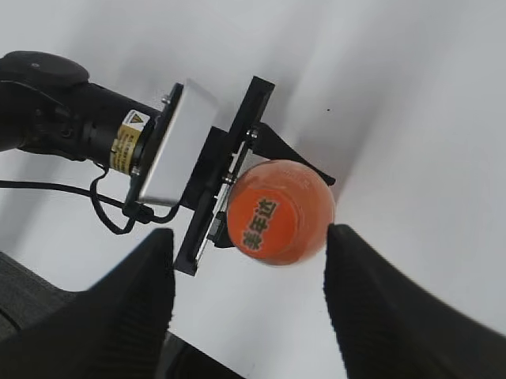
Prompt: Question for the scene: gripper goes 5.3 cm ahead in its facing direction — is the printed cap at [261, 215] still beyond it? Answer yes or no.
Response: no

